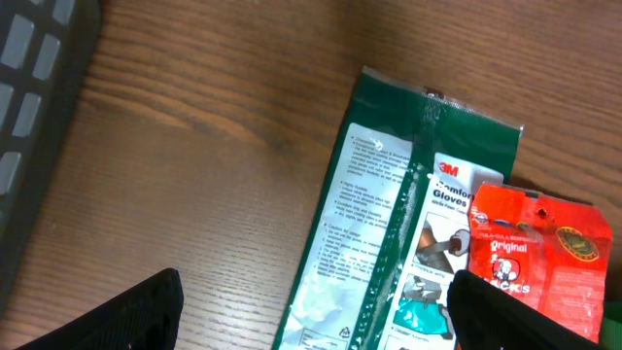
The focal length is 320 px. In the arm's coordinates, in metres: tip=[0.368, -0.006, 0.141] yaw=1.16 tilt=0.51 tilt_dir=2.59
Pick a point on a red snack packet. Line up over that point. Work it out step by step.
Red snack packet: pixel (540, 234)
Spot straight below the gripper: (294, 228)
Error right in the image ≈ 0.178 m
Error up in the image ≈ -0.001 m
Image right, in the arm's axes = (cos(yaw), sin(yaw)) = (cos(1.16), sin(1.16)) = (0.399, 0.917)
Image up, in the arm's axes = (-sin(yaw), cos(yaw)) = (-0.917, 0.399)
Move = error right × image right + error up × image up = 0.178 × (0.399, 0.917) + (-0.001) × (-0.917, 0.399) = (0.072, 0.163) m
New position = tip + move = (0.368, -0.006) + (0.072, 0.163) = (0.440, 0.157) m
Distance to move = √(0.072² + 0.163²) = 0.178 m
Lined up to begin with (within 0.02 m)? 0.178 ≥ 0.02, so no
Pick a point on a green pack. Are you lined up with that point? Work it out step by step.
Green pack: pixel (420, 150)
Spot straight below the gripper: (294, 228)
Error right in the image ≈ 0.097 m
Error up in the image ≈ 0.062 m
Image right, in the arm's axes = (cos(yaw), sin(yaw)) = (cos(1.16), sin(1.16)) = (0.399, 0.917)
Image up, in the arm's axes = (-sin(yaw), cos(yaw)) = (-0.917, 0.399)
Move = error right × image right + error up × image up = 0.097 × (0.399, 0.917) + 0.062 × (-0.917, 0.399) = (-0.018, 0.114) m
New position = tip + move = (0.368, -0.006) + (-0.018, 0.114) = (0.350, 0.108) m
Distance to move = √((-0.018)² + 0.114²) = 0.115 m
Lined up (within 0.02 m)? 0.115 ≥ 0.02, so no
